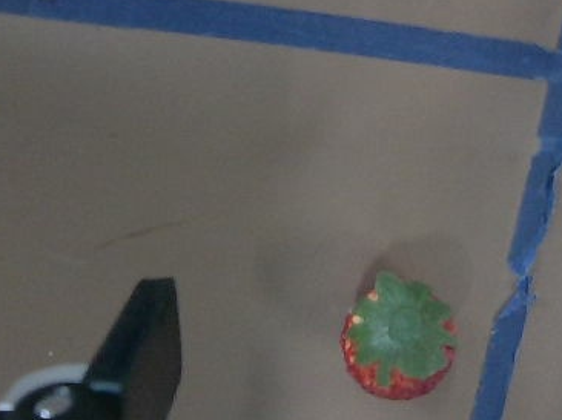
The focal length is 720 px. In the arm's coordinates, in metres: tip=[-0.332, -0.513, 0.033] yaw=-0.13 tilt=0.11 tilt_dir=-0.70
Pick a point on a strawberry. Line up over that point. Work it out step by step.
Strawberry: pixel (396, 336)
Where the gripper would land: (369, 223)
Error right in the picture ≈ 0.005 m
Error up in the picture ≈ -0.021 m
Picture right, in the arm's axes = (cos(yaw), sin(yaw)) = (cos(-0.13), sin(-0.13)) = (0.992, -0.130)
Picture up, in the arm's axes = (-sin(yaw), cos(yaw)) = (0.130, 0.992)
Move = error right × picture right + error up × picture up = 0.005 × (0.992, -0.130) + (-0.021) × (0.130, 0.992) = (0.002, -0.021) m
Target = tip + move = (-0.332, -0.513) + (0.002, -0.021) = (-0.330, -0.534) m
Length of the move = √(0.002² + (-0.021)²) = 0.021 m
Already lined up (within 0.02 m)? 0.021 ≥ 0.02, so no
